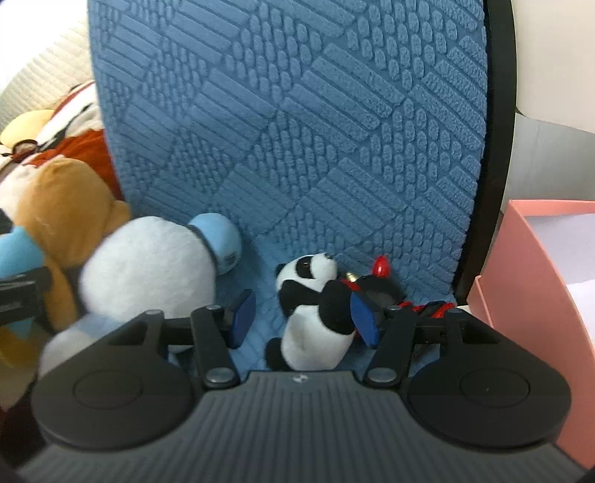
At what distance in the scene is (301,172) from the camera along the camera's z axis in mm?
210

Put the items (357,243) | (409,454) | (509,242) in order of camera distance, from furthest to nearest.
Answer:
1. (357,243)
2. (509,242)
3. (409,454)

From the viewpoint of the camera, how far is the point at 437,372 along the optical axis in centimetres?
5.6

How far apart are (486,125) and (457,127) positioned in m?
0.024

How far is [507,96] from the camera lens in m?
0.128

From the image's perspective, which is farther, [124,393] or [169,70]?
[169,70]

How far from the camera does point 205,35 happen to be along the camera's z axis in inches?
6.27

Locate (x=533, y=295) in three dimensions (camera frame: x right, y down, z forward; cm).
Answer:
(14.2, 3.7, 12.8)

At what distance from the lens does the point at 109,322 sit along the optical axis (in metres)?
0.155

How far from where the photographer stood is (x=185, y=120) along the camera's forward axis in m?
0.205

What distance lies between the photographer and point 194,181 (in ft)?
0.803

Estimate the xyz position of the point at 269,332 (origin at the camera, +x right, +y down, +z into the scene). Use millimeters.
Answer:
(-28, 83, 234)

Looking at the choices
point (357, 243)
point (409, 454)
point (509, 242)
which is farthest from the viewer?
point (357, 243)

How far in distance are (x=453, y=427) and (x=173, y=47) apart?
10.24 inches

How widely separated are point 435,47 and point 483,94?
0.140ft

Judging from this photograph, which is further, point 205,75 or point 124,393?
point 205,75

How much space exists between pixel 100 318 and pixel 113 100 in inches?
7.74

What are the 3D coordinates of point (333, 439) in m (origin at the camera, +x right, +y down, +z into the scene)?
(0.006, 0.036, 0.041)

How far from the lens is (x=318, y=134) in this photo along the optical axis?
0.189m

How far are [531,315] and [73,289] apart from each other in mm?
320

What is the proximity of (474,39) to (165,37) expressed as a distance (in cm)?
22.1

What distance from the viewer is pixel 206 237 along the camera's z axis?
23.3 centimetres
